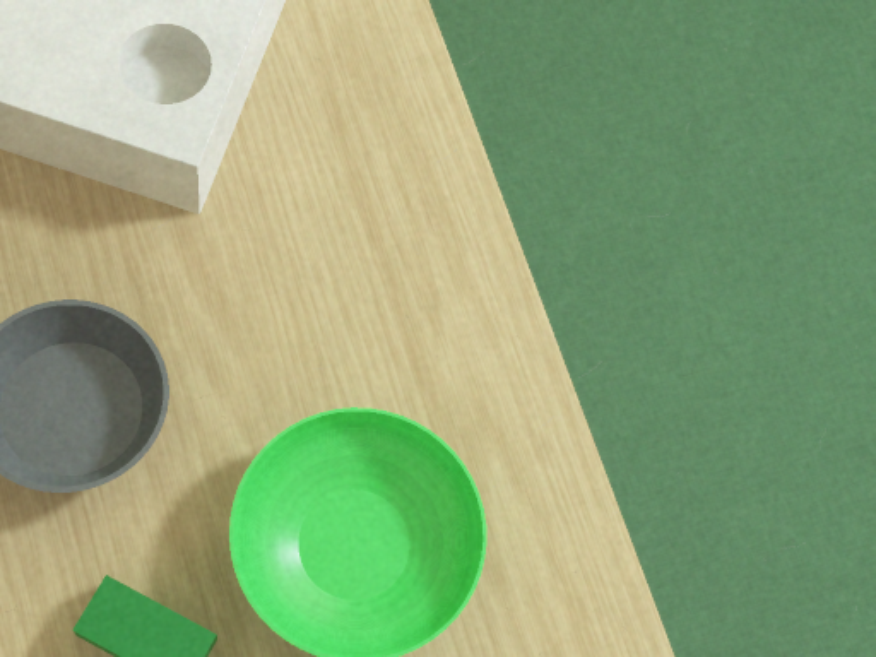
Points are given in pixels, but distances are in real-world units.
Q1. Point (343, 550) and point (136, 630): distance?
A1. about 106 mm

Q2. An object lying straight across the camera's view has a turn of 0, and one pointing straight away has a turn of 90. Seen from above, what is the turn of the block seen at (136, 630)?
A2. about 27 degrees

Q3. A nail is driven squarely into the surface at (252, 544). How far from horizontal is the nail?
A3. about 48 degrees

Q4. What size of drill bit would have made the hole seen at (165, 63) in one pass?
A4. about 47 mm

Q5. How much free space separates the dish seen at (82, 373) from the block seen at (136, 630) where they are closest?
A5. about 40 mm

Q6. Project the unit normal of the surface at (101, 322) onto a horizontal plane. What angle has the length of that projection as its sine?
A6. about 66 degrees

